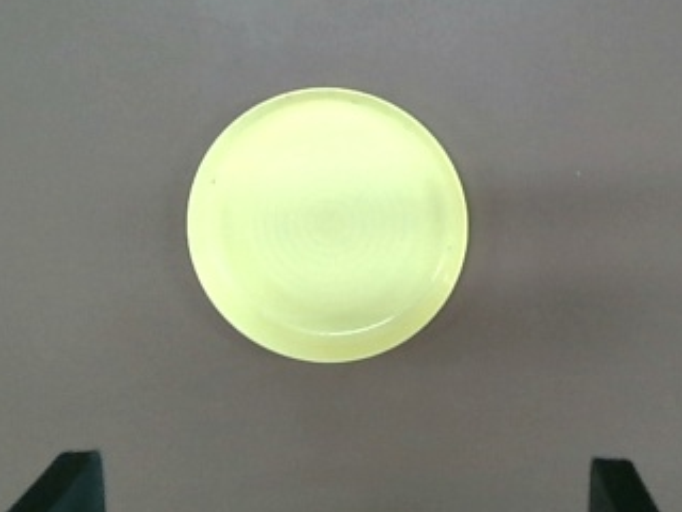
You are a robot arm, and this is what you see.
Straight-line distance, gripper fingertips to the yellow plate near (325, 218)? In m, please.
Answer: 0.400
